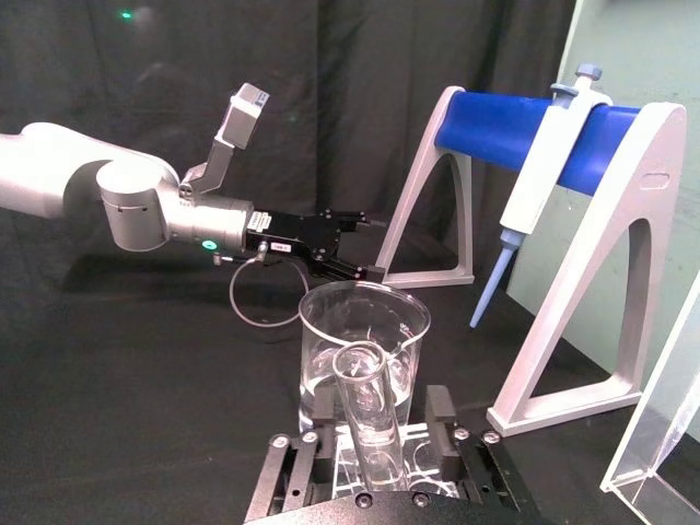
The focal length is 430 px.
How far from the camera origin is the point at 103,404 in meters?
0.369

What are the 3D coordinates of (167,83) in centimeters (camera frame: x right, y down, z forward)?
(-32.8, -32.5, 77.2)

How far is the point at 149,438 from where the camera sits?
34.3 centimetres

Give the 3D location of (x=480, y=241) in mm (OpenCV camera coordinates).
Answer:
(314, -53, 1031)

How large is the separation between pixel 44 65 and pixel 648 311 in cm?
94.2

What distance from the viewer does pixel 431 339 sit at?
1.716 feet

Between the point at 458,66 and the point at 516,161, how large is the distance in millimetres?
552

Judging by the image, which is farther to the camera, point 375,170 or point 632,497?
point 375,170

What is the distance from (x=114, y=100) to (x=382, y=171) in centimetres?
53.1

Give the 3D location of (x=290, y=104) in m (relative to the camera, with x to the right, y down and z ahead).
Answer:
(-0.114, -0.307, 0.828)

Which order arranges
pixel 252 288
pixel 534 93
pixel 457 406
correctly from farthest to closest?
1. pixel 534 93
2. pixel 252 288
3. pixel 457 406

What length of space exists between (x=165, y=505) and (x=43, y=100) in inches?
30.07

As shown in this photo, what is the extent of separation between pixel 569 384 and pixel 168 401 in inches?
15.93

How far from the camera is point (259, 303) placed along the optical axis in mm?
549

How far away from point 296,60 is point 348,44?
0.106m

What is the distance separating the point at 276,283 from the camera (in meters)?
0.599

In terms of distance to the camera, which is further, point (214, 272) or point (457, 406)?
point (214, 272)

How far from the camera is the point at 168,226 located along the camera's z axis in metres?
0.439

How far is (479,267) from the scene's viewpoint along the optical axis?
1.059 metres

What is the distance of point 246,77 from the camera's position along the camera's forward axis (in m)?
0.792

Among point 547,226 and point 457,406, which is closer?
point 457,406

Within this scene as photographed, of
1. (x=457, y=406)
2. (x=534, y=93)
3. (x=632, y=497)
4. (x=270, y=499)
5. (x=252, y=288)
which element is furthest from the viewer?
(x=534, y=93)

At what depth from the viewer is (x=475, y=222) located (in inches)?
40.04
